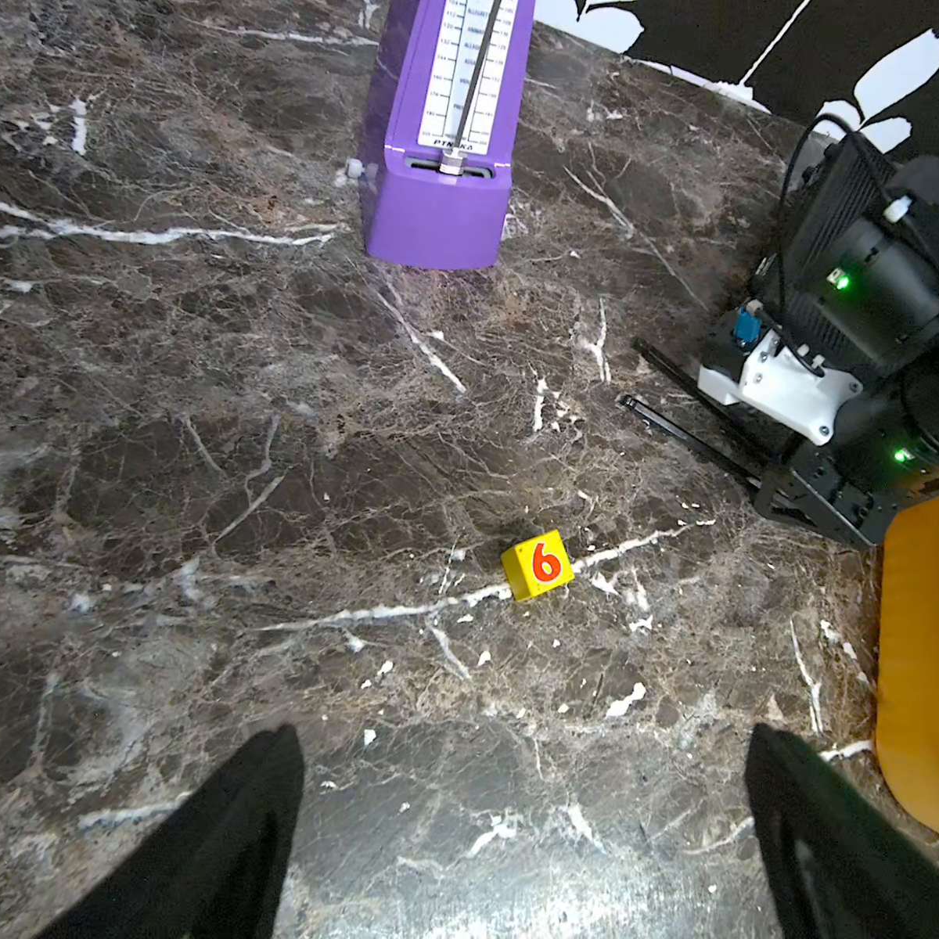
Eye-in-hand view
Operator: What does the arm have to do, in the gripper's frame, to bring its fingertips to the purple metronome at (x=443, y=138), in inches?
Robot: Shift 2.0in left, 4.1in up and 11.1in forward.
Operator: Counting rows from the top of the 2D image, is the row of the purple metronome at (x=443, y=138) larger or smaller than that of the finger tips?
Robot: The row number is smaller for the purple metronome at (x=443, y=138).
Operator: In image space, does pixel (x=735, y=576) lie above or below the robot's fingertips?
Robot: In the camera image, pixel (x=735, y=576) is above the robot's fingertips.
